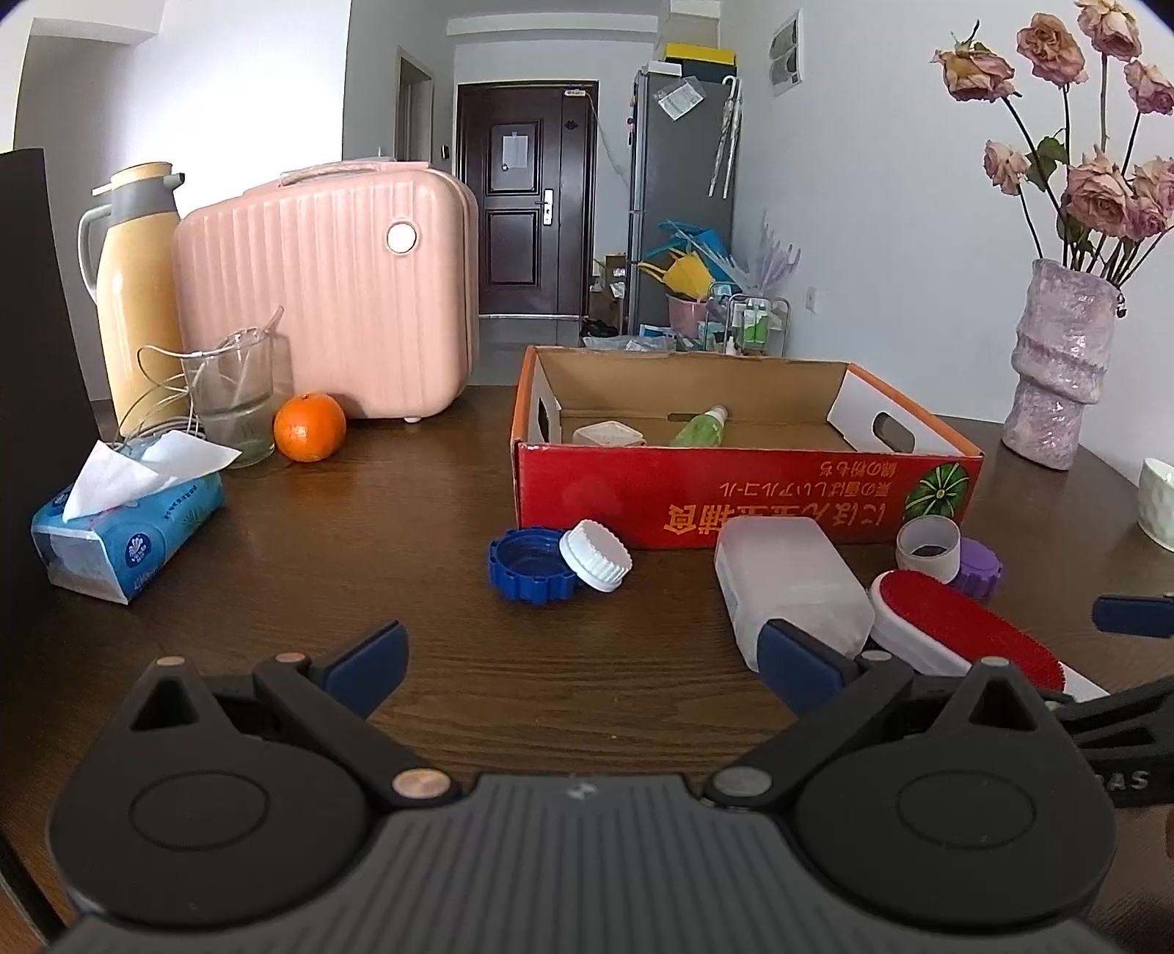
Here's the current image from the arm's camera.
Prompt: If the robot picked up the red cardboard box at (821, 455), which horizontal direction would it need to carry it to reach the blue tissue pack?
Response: Left.

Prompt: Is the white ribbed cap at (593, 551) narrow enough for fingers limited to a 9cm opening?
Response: Yes.

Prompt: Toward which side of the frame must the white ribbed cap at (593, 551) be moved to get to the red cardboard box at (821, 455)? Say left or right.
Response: Right.

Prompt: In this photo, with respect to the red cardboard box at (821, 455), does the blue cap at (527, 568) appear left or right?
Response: Left.

